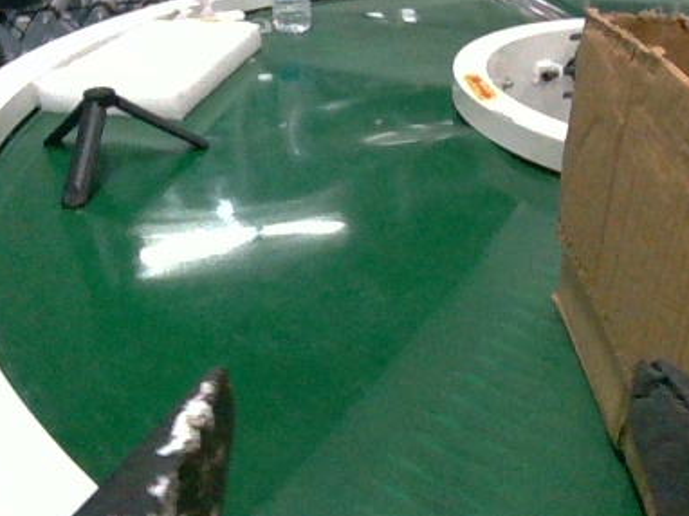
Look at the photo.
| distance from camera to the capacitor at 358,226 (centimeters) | Not in view |
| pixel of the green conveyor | 321,302 |
